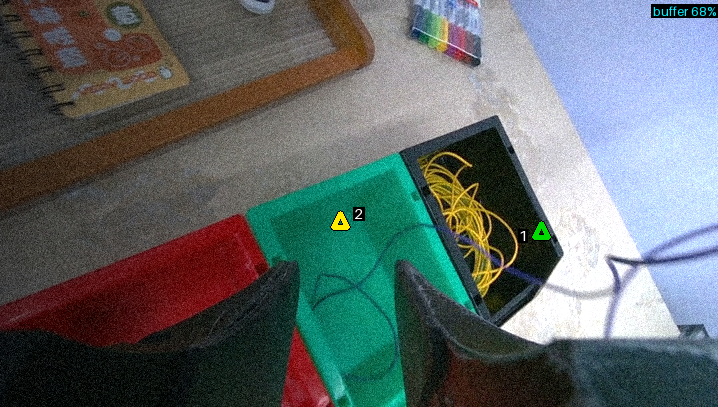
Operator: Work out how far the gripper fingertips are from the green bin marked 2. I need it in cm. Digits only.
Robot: 17
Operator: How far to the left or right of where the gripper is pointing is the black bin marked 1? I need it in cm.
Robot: right: 17
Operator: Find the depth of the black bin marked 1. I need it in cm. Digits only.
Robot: 33
